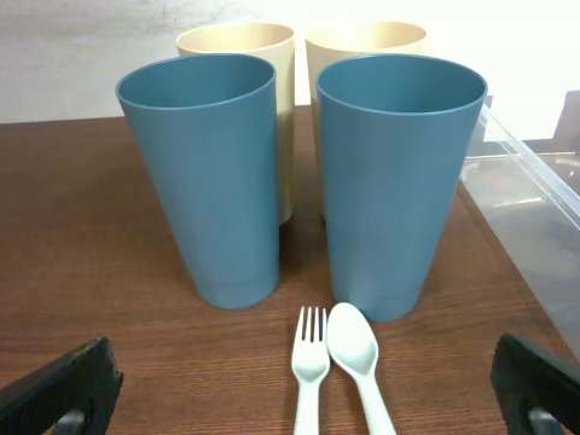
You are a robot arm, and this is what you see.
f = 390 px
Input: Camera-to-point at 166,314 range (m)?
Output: 0.307 m.
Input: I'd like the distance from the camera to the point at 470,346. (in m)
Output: 0.265 m.
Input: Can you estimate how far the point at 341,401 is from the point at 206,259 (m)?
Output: 0.128 m.
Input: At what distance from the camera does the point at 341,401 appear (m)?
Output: 0.242 m.
